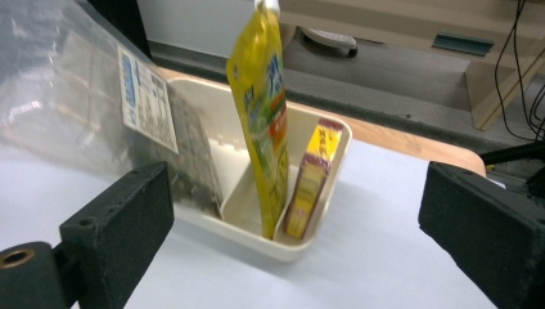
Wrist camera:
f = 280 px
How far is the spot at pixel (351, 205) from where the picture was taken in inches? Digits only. 13.3
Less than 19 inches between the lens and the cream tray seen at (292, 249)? yes
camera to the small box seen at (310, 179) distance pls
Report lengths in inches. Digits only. 9.1
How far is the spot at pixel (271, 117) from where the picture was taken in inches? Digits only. 8.5
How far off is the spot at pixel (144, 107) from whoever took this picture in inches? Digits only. 9.2
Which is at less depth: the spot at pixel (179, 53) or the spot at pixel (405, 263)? spot at pixel (405, 263)
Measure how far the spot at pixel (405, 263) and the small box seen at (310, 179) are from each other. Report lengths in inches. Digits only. 6.1
